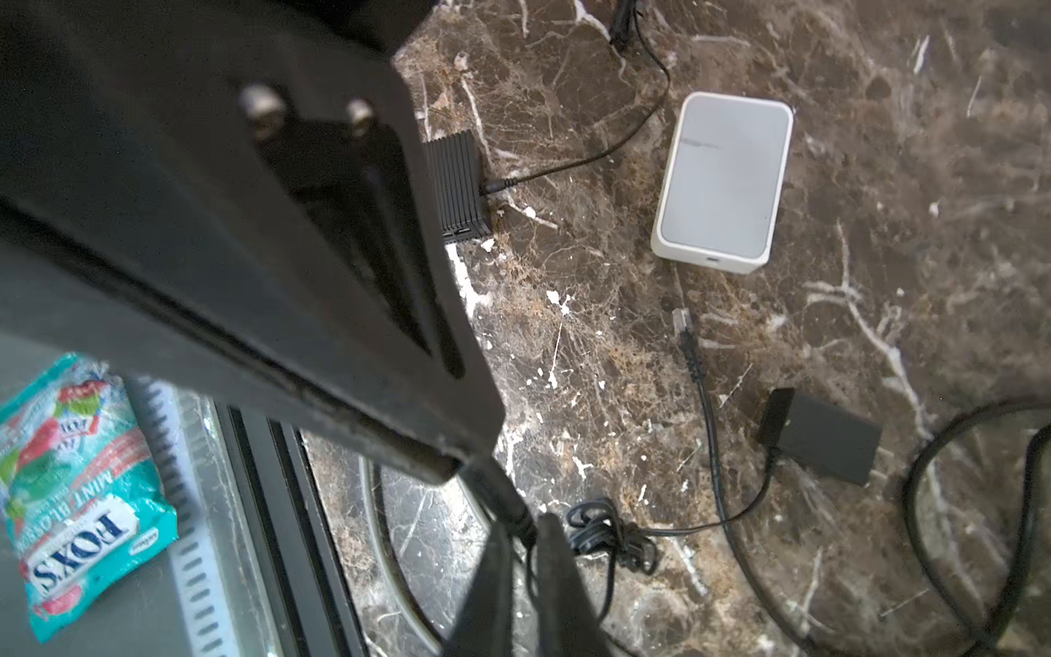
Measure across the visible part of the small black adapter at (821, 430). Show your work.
Real span ~ 3.6 cm
Edge pixels: (807, 465), (832, 406)
Span in pixels = sqrt((832 - 807)**2 + (465 - 406)**2) = 64 px
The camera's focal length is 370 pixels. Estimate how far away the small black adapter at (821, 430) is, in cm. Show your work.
Depth = focal length * real span / span in pixels = 370 * 3.6 / 64 = 20.8 cm
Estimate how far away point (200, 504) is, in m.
0.283
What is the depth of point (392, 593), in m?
0.257
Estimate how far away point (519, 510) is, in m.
0.085
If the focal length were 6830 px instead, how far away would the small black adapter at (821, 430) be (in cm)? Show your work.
Depth = focal length * real span / span in pixels = 6830 * 3.6 / 64 = 384.2 cm
